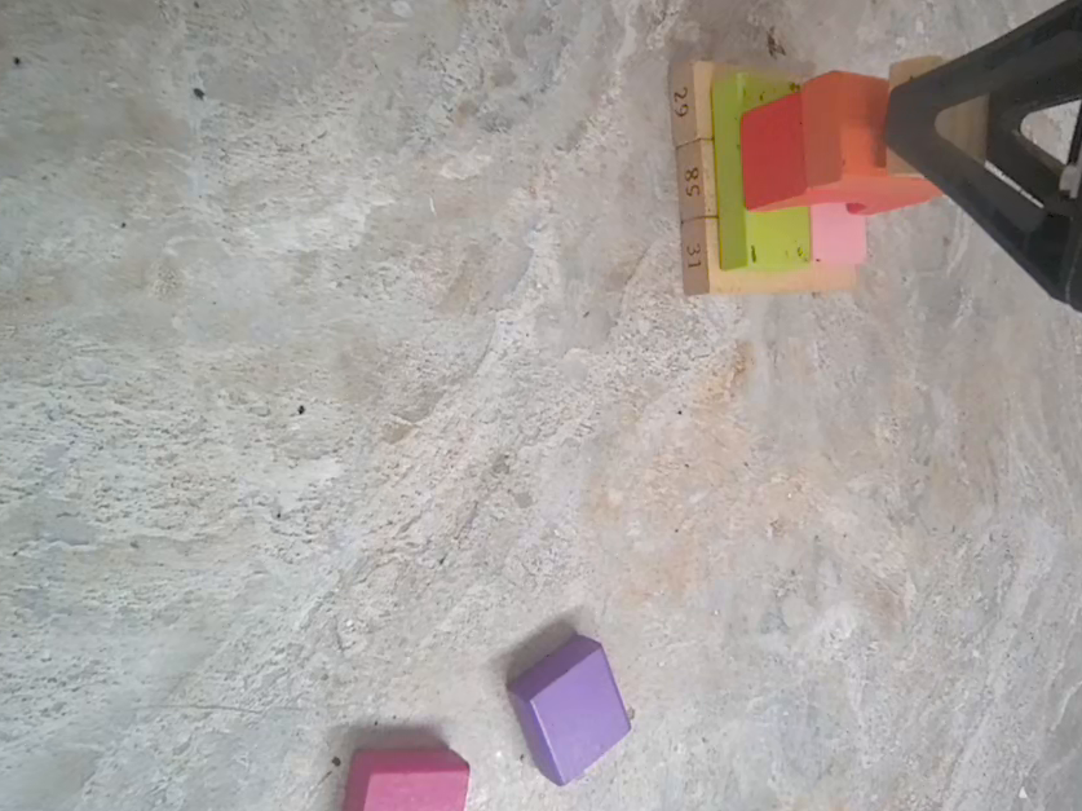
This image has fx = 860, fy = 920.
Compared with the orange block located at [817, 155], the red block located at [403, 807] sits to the left in the photo.
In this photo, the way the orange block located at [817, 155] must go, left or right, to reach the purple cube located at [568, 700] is left.
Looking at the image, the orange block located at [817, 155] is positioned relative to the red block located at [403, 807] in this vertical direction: up.
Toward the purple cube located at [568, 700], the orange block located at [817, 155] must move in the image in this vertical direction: down.
